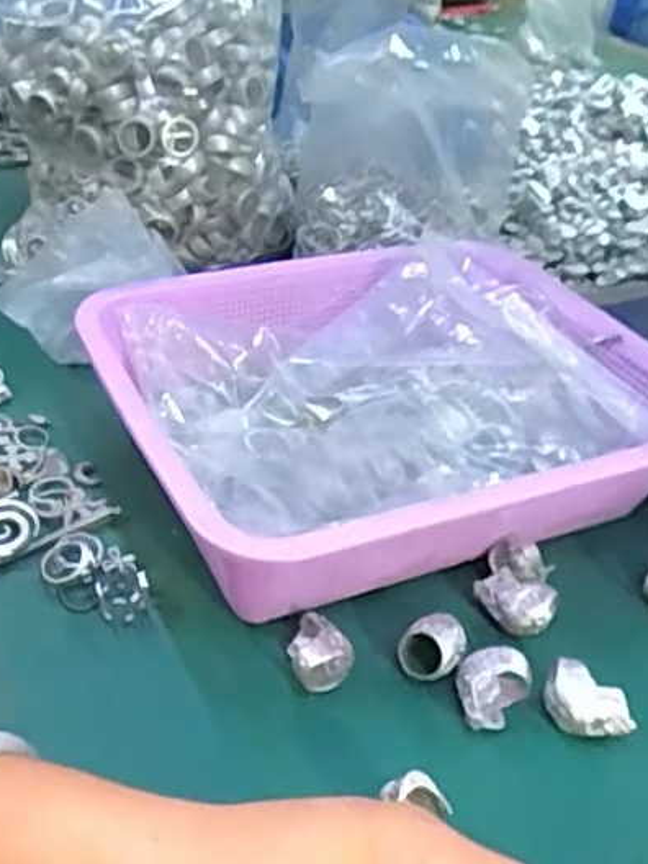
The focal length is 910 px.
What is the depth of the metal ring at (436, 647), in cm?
40.9
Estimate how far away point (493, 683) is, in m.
0.381
